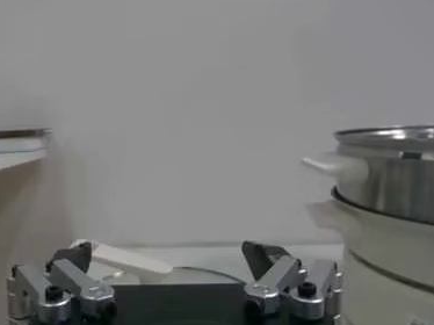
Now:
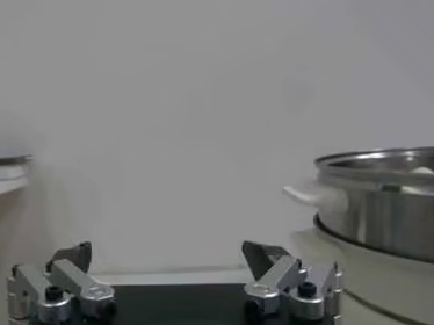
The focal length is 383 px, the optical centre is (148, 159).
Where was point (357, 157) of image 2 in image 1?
[378, 133]
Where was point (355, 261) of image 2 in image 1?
[372, 229]
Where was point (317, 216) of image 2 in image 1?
[335, 189]
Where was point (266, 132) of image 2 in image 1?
[283, 110]
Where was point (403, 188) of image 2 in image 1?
[424, 155]
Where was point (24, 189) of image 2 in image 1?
[42, 162]
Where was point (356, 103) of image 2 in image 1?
[376, 82]
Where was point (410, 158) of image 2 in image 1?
[431, 135]
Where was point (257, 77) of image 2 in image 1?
[276, 54]
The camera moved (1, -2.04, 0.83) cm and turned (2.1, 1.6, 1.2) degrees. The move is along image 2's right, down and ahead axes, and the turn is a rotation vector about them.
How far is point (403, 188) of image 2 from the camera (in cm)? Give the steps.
Match in image 1: (424, 155)
Lens distortion: small
Corrected for the turn = (424, 155) rotated by (-2.1, -1.6, -1.2) degrees = (408, 163)
Disparity in y = 163 - 188 = -25 px
Pixels from centre = 163 - 159 = 4 px
Depth = (focal length · move down - pixels from centre · move ahead) / disparity = (383 · (-2.04) - 4 · 0.83) / (-25) = (-781.32 - 3.32) / (-25) = -784.64 / (-25) = 31.4 cm
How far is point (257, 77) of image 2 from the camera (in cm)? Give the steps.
Match in image 1: (276, 54)
Lens distortion: small
Corrected for the turn = (276, 54) rotated by (-2.1, -1.6, -1.2) degrees = (261, 67)
Disparity in y = 67 - 77 = -10 px
Pixels from centre = 67 - 159 = -92 px
Depth = (focal length · move down - pixels from centre · move ahead) / disparity = (383 · (-2.04) - (-92) · 0.83) / (-10) = (-781.32 - (-76.36)) / (-10) = -704.96 / (-10) = 70.5 cm
